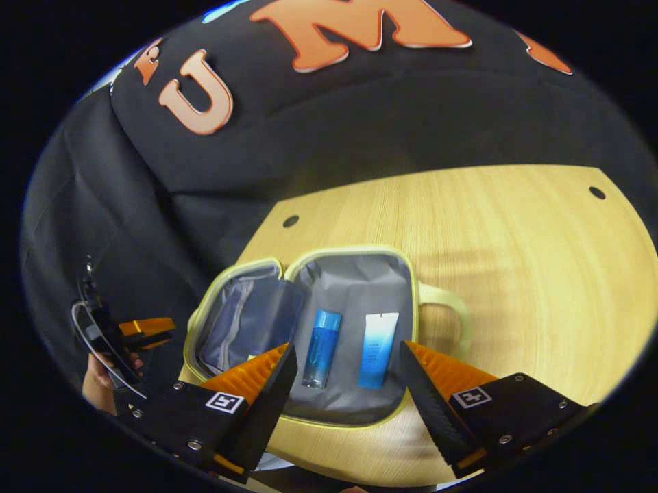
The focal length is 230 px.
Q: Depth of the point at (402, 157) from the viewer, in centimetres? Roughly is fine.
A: 46 cm.
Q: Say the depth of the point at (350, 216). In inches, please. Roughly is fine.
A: 21 in.
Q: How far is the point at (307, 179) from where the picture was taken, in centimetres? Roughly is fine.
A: 59 cm.
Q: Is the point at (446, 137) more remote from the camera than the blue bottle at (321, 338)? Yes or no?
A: Yes.
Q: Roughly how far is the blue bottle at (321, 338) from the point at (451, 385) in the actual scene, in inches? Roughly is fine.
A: 9 in.
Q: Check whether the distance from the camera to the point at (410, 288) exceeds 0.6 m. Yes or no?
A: No.
